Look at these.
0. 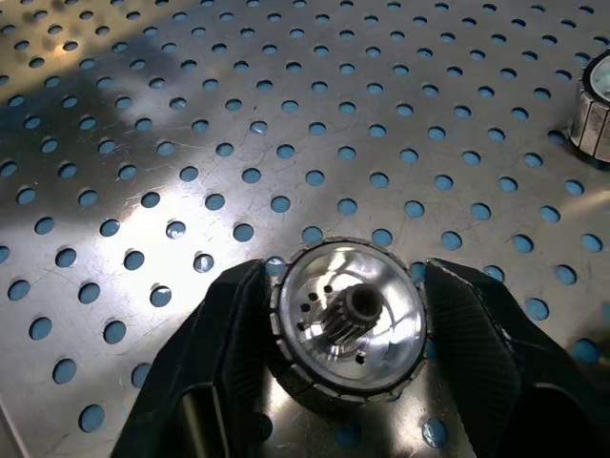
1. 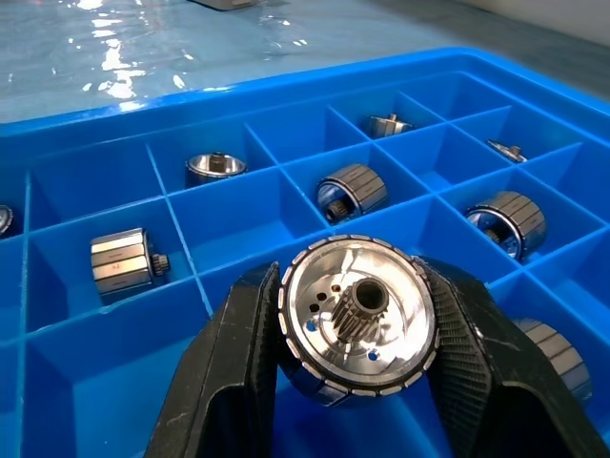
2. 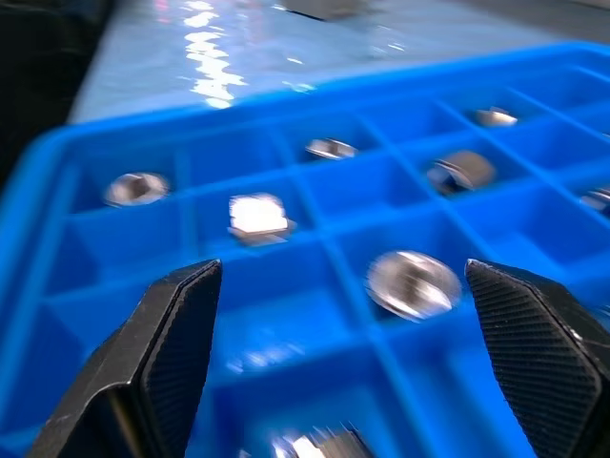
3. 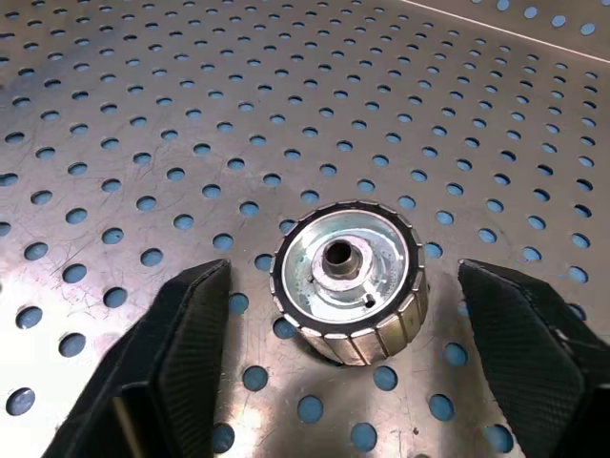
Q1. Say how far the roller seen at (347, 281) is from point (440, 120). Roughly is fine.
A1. 0.10 meters.

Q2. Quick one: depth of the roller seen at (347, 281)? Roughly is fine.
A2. 0.09 meters.

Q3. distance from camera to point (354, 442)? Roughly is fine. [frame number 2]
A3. 0.11 meters.

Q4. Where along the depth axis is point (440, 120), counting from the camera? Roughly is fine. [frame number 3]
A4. 0.16 meters.

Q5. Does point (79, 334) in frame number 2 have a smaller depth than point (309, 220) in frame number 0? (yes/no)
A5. No.

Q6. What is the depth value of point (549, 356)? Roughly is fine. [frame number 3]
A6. 0.06 meters.

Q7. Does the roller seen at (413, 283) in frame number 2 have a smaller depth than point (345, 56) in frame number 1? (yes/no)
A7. Yes.

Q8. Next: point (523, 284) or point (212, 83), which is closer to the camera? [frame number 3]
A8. Point (523, 284).

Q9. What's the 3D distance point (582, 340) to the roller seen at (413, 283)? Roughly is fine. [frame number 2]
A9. 0.08 meters.

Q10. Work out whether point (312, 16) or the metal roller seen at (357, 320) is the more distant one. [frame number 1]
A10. Point (312, 16).

